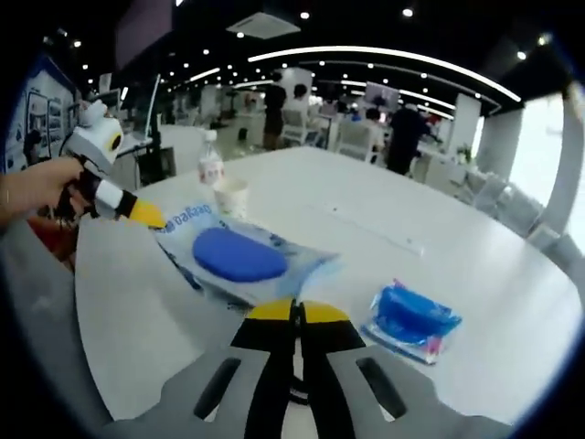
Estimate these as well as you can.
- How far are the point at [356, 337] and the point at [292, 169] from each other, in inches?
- around 26.8 in
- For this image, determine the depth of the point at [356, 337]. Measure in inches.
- around 2.6 in
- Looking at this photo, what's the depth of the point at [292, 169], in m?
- around 0.709 m
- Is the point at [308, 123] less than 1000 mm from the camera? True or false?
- false
